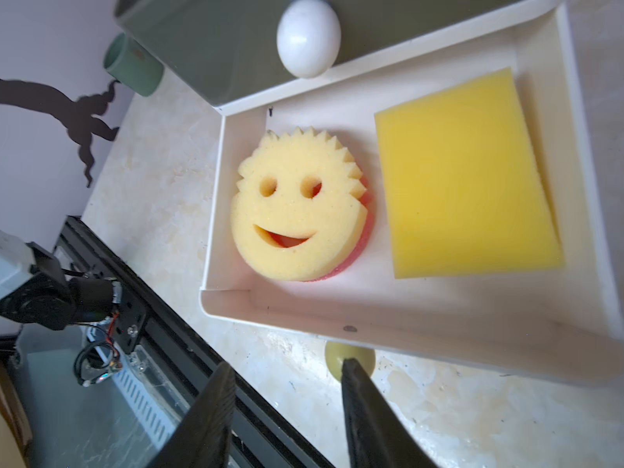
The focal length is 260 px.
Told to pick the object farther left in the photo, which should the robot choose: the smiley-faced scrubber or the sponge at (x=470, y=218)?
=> The smiley-faced scrubber.
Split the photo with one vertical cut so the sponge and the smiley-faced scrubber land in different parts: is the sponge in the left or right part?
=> Right.
